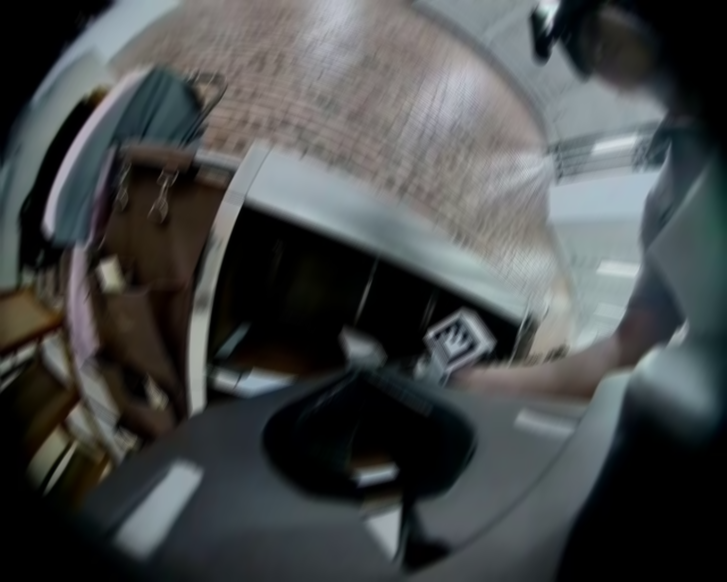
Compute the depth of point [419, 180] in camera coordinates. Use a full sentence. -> Point [419, 180] has a depth from the camera of 81.1 cm.
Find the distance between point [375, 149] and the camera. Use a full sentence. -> Seen from the camera, point [375, 149] lies at a depth of 71.1 cm.
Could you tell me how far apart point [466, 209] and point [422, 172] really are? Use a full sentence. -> distance from point [466, 209] to point [422, 172] is roughly 38.6 cm
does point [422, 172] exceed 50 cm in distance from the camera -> Yes
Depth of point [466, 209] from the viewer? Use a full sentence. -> Measured from the camera, point [466, 209] is 94.6 cm away.
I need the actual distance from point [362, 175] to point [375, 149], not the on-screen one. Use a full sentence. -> The distance from point [362, 175] to point [375, 149] is 17.3 cm.
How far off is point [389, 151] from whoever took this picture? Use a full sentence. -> From the lens, point [389, 151] is about 73.5 cm away.
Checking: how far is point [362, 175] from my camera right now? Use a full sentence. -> The camera sees point [362, 175] at a depth of 71.3 cm.
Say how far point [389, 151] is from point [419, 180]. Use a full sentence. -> Between point [389, 151] and point [419, 180], the distance is 21.9 cm.
